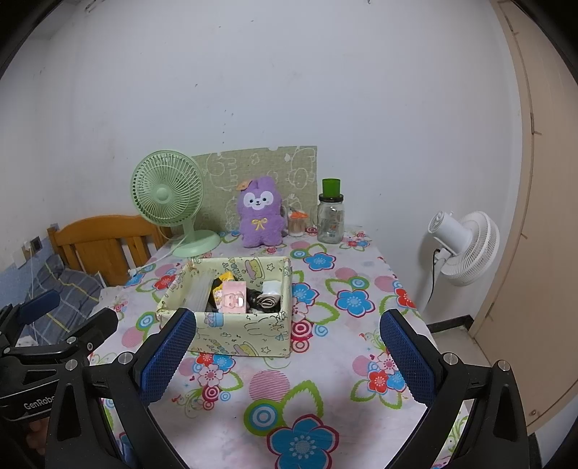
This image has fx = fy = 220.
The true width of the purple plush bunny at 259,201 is 12 cm.
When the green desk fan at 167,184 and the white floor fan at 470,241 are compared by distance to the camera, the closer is the green desk fan.
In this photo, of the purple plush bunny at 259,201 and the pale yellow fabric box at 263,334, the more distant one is the purple plush bunny.
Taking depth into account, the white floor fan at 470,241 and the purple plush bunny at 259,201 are 71 cm apart.
